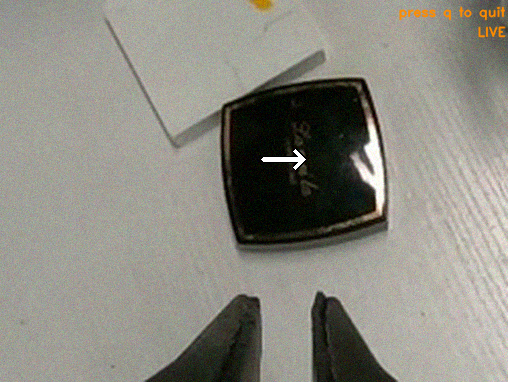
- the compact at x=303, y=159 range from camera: 32 centimeters
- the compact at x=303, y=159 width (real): 7 centimeters
